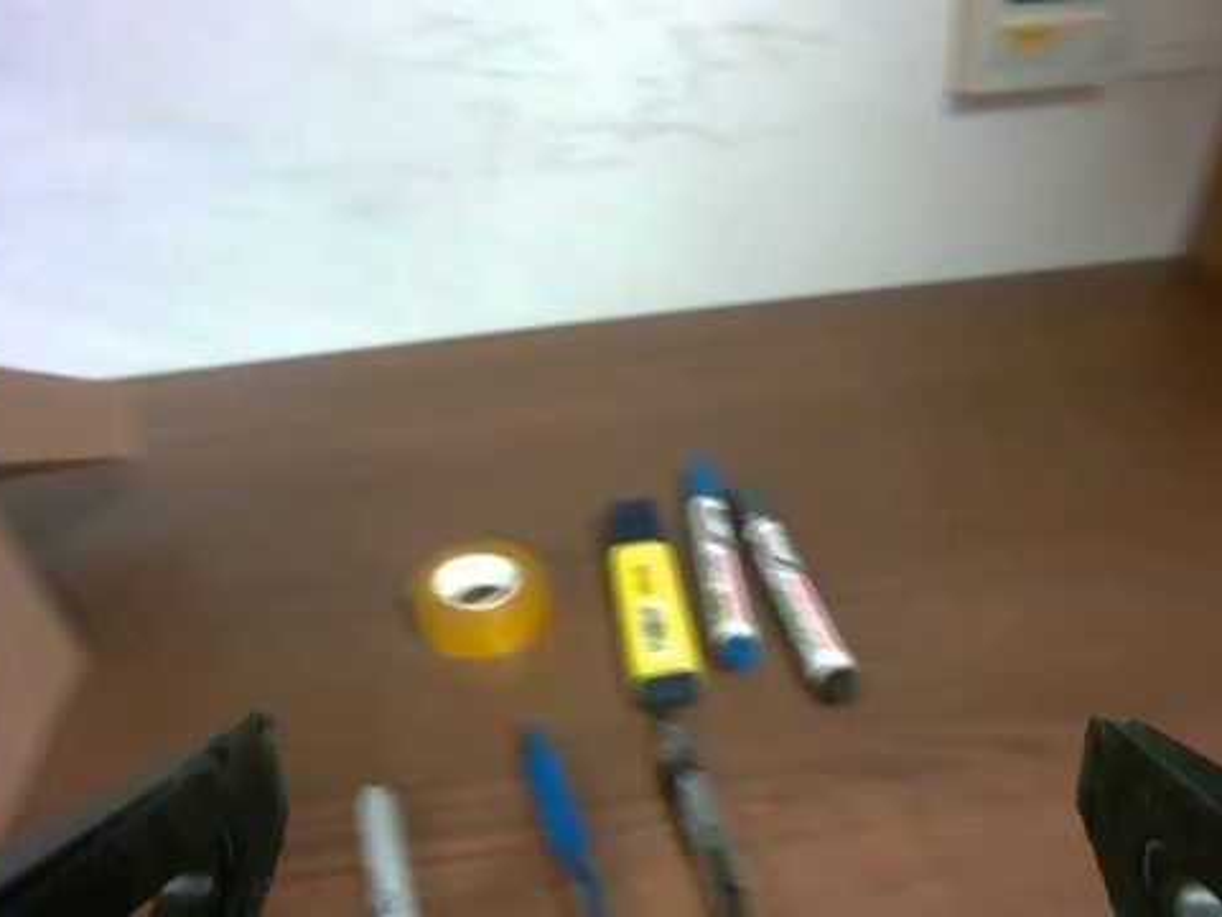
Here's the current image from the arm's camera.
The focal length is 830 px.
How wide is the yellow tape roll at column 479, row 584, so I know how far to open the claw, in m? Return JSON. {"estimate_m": 0.054}
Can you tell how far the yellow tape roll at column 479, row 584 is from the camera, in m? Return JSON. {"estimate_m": 0.358}
